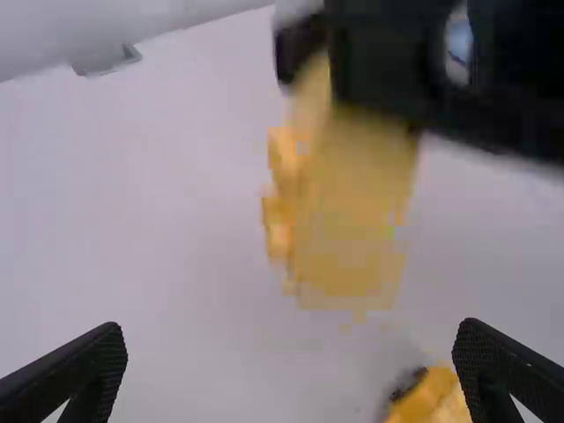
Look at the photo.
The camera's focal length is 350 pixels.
How far is the surface at <47, 187> from me, looking through this camera, in inches? Tell me briefly.
=> Looks like 10 in.
Estimate the camera's range to the surface at <277, 122>. (Unit: inches) Answer in a sentence.
=> The depth is 13 in.
How far back from the lens is the surface at <210, 345>, in inches? Answer in a sentence.
=> The depth is 8 in.
What's the front-to-back distance from the surface at <130, 128> to the surface at <259, 41>, relative to the camera, in inches? Tell me briefly.
=> Just about 4 in.
how far away is the surface at <210, 345> from the surface at <259, 41>
(Unit: inches) Tell me briefly.
=> Approximately 13 in.
